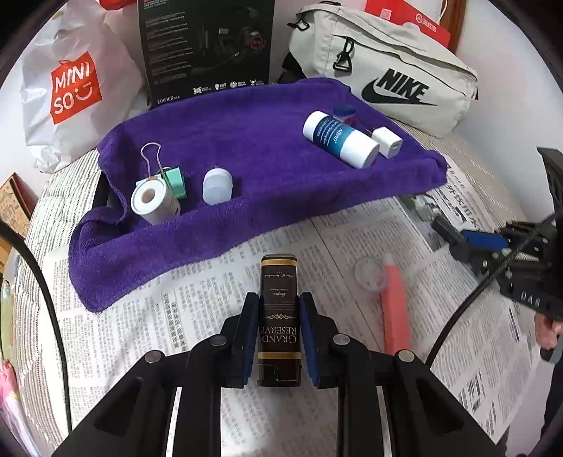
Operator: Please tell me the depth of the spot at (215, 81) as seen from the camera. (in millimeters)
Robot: 276 millimeters.
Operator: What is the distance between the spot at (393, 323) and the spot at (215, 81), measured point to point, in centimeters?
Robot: 40.2 centimeters.
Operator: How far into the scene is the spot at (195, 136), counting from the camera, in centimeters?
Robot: 21.7 centimeters.
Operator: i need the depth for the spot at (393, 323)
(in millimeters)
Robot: 116 millimeters.
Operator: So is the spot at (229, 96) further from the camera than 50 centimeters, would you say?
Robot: No.
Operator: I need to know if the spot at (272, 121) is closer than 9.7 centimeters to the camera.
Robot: No.
